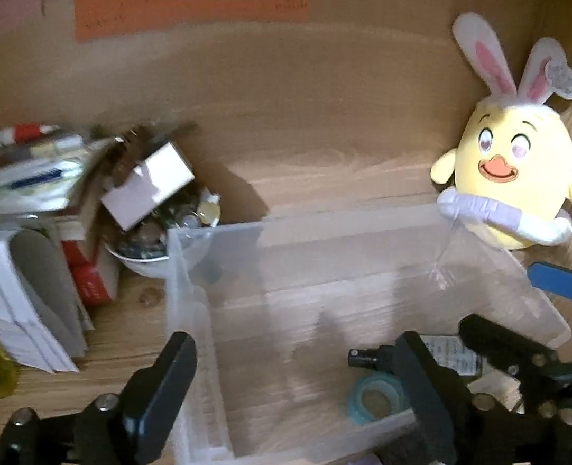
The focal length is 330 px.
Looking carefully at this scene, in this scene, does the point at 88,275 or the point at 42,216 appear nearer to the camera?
the point at 42,216

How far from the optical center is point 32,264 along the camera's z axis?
0.521ft

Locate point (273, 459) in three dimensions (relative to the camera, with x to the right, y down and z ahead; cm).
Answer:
(-0.6, 9.4, 11.1)

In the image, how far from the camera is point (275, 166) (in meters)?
0.340

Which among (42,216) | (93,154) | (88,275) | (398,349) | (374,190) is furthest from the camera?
(374,190)

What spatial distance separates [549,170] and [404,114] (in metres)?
0.176

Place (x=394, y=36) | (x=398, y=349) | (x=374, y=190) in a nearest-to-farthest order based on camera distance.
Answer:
(x=398, y=349), (x=394, y=36), (x=374, y=190)

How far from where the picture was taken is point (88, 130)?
235mm

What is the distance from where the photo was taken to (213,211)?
0.903 ft

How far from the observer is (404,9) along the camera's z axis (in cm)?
26.0

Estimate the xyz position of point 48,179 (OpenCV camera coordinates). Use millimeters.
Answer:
(-152, -36, 166)

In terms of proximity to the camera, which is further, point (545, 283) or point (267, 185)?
point (267, 185)

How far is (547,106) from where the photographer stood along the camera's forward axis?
0.865 ft

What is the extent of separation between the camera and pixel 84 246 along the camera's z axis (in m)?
0.213

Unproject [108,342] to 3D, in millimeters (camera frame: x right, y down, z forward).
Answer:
(-149, 88, 230)

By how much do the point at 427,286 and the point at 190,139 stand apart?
0.884 feet

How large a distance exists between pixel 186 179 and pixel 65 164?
3.75 inches

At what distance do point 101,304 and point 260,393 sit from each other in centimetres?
16.8

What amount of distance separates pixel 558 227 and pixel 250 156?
33.5 centimetres

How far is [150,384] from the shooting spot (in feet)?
0.267

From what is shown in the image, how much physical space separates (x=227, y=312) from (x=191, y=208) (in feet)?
0.305

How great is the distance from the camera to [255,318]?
259mm
